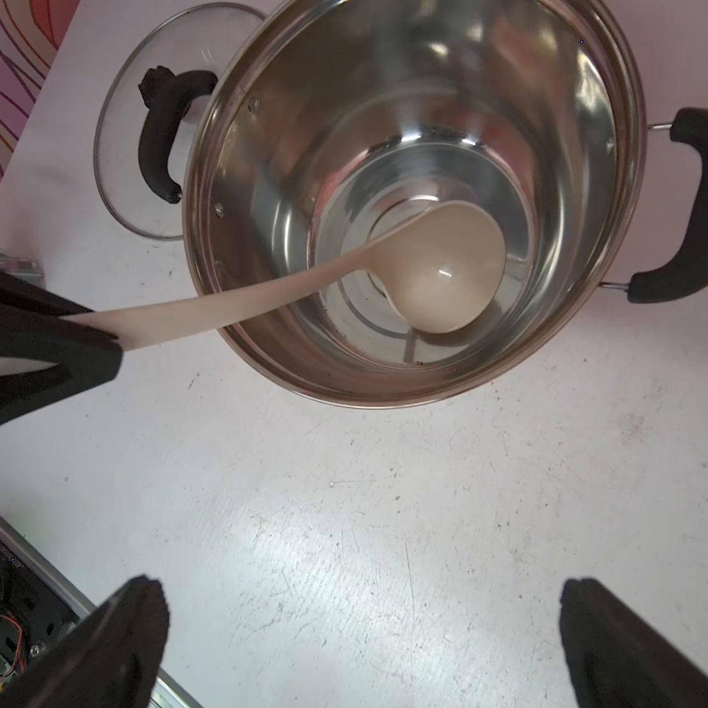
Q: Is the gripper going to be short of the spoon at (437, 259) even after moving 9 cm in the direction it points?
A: yes
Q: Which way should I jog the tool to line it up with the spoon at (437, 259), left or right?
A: right
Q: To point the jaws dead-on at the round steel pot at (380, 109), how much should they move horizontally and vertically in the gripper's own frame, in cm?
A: right: 0.5 cm, up: 11.3 cm
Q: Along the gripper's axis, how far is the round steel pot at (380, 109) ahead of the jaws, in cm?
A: approximately 31.6 cm
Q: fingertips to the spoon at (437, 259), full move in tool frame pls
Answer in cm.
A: right: 4.3 cm, up: 2.4 cm, forward: 21.8 cm
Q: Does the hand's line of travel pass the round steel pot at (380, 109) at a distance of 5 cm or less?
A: no
